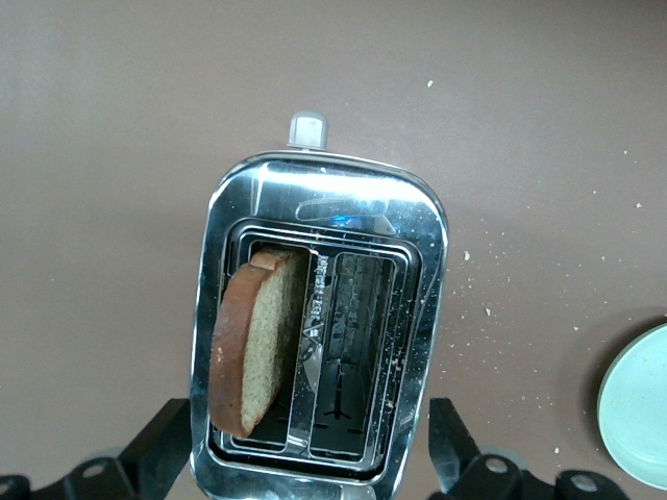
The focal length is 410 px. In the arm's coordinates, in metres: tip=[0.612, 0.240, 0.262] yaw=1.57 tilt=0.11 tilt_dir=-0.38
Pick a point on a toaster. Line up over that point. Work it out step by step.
Toaster: at (318, 323)
Where the gripper would land: (325, 329)
Offset right in the image ≈ -0.004 m
Offset up in the image ≈ 0.004 m
Image right, in the arm's axes = (cos(yaw), sin(yaw)) = (cos(1.57), sin(1.57)) = (0.001, 1.000)
Image up, in the arm's axes = (-sin(yaw), cos(yaw)) = (-1.000, 0.001)
Move = offset right · image right + offset up · image up = -0.004 · (0.001, 1.000) + 0.004 · (-1.000, 0.001) = (-0.004, -0.004) m
Goal = tip + move = (0.612, 0.240) + (-0.004, -0.004) = (0.608, 0.236) m
Distance to move = √((-0.004)² + (-0.004)²) = 0.006 m
Lined up before moving (within 0.02 m)? 0.006 < 0.02, so yes
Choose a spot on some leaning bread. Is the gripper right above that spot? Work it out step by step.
Leaning bread: at (254, 338)
Where the gripper would land: (325, 329)
Offset right in the image ≈ -0.036 m
Offset up in the image ≈ 0.008 m (measured parallel to the ground, though from here the point appears below the landing spot)
Image right, in the arm's axes = (cos(yaw), sin(yaw)) = (cos(1.57), sin(1.57)) = (0.001, 1.000)
Image up, in the arm's axes = (-sin(yaw), cos(yaw)) = (-1.000, 0.001)
Move = offset right · image right + offset up · image up = -0.036 · (0.001, 1.000) + 0.008 · (-1.000, 0.001) = (-0.008, -0.036) m
Goal = tip + move = (0.612, 0.240) + (-0.008, -0.036) = (0.604, 0.204) m
Distance to move = √((-0.008)² + (-0.036)²) = 0.037 m
Lined up (within 0.02 m)? 0.037 ≥ 0.02, so no
